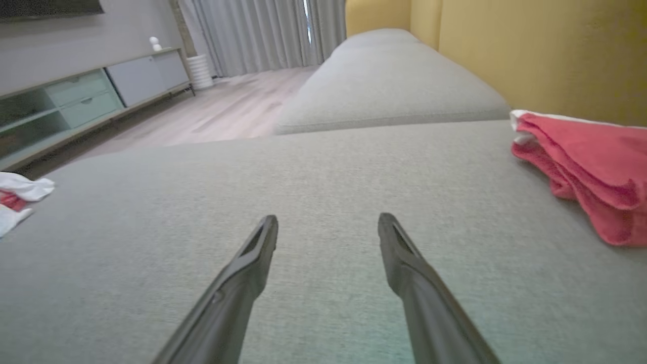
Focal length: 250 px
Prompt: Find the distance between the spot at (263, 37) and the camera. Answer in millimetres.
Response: roughly 3316 millimetres

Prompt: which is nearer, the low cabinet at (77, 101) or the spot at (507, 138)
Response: the spot at (507, 138)

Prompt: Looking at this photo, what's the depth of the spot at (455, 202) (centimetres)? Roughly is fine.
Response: roughly 21 centimetres

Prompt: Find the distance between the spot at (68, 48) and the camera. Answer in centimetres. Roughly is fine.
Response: roughly 186 centimetres

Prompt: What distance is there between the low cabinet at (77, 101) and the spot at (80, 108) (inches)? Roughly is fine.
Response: roughly 2 inches

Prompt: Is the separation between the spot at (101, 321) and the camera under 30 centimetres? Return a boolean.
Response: true

